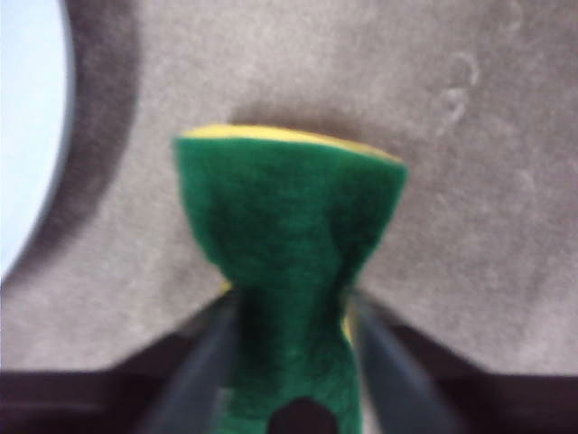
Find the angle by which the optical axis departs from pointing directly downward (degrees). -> roughly 5 degrees
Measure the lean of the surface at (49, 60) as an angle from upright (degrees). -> roughly 56 degrees
